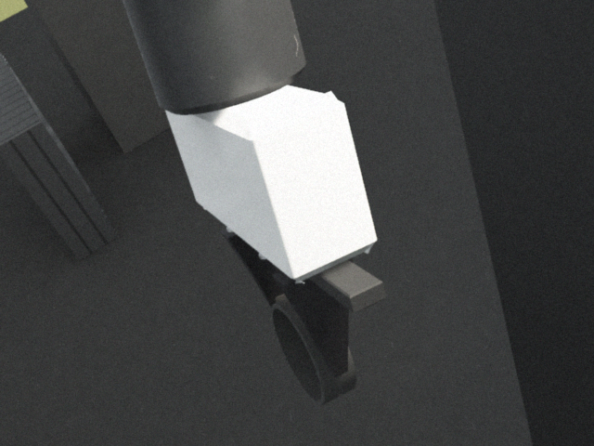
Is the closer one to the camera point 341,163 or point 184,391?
point 341,163

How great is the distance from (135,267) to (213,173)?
1.870 m

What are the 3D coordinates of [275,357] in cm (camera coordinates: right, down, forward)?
(-5.0, 30.8, 163.4)

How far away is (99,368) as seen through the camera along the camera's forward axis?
1.798 metres

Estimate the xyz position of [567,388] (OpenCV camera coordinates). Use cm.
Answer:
(26.4, 16.2, 69.5)

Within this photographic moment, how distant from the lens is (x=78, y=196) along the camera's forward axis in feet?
6.791

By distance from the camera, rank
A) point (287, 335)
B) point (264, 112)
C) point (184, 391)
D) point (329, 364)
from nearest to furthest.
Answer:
point (264, 112) → point (329, 364) → point (287, 335) → point (184, 391)

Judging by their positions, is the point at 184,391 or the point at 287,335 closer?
the point at 287,335

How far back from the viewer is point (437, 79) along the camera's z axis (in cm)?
225.8

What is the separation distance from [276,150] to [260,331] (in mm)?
1540

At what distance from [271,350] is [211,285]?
12.57 inches

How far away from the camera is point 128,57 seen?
241.2 cm

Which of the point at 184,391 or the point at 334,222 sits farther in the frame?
the point at 184,391

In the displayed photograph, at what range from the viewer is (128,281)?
2022mm

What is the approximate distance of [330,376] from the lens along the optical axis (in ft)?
0.854

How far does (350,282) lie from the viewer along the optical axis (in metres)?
0.207

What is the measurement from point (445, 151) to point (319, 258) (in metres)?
1.824

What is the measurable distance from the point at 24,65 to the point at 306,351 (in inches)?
144.78

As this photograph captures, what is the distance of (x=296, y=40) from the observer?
0.226m

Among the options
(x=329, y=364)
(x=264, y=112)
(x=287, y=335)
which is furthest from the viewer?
(x=287, y=335)

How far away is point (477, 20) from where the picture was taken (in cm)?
47.8

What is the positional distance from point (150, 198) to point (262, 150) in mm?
2157

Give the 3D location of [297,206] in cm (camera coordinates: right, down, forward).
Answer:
(0.0, -0.5, 20.4)
